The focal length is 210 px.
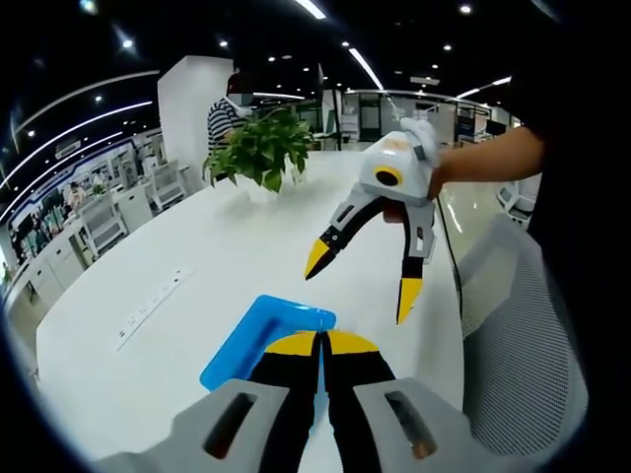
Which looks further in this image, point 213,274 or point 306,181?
point 306,181

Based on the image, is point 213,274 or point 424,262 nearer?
point 424,262

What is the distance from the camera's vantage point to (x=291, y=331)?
29.8cm

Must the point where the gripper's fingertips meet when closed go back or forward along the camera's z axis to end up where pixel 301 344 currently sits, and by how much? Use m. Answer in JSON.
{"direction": "back", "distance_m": 0.023}

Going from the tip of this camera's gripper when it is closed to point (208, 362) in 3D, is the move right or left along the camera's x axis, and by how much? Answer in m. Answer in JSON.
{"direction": "left", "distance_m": 0.174}

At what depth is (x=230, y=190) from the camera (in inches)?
38.38

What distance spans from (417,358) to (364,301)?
138mm

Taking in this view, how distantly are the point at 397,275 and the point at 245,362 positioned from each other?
1.035 feet

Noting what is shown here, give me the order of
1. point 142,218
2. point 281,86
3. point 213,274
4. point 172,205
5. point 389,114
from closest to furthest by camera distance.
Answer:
1. point 213,274
2. point 142,218
3. point 172,205
4. point 281,86
5. point 389,114

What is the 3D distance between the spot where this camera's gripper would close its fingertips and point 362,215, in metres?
0.158

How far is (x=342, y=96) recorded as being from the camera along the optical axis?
17.435 ft

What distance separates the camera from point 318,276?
1.337 feet

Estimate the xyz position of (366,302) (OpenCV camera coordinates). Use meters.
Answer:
(0.079, 0.110, 0.342)

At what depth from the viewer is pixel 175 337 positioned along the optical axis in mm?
275

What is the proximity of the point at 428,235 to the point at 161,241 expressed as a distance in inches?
30.19

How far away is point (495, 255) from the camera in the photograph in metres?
0.287

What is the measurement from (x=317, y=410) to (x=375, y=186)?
27.4cm

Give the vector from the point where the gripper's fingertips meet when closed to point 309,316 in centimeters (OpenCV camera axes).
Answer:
(-1.9, 5.3, 16.5)

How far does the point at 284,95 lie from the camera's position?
15.008 ft

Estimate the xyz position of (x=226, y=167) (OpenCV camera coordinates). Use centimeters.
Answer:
(-31.2, -23.6, 61.7)

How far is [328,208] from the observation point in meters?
0.679

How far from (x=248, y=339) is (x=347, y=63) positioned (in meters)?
5.445

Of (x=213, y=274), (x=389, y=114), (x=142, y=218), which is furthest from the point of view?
(x=389, y=114)

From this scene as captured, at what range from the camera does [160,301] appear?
347mm

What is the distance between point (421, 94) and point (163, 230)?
6.702 meters

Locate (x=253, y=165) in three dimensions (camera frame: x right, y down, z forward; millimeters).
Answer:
(-209, -231, 610)

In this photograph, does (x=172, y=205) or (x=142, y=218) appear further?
(x=172, y=205)
